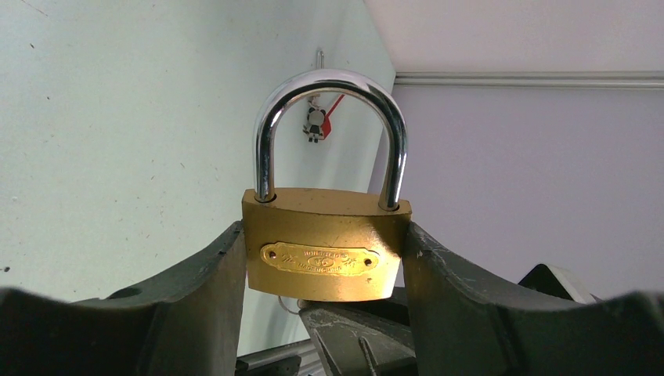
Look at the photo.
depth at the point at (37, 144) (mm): 258
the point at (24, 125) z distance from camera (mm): 249
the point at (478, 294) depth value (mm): 72
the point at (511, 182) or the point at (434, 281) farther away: point at (511, 182)
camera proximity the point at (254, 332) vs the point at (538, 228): point at (254, 332)
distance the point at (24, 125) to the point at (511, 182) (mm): 857
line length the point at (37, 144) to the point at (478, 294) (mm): 325
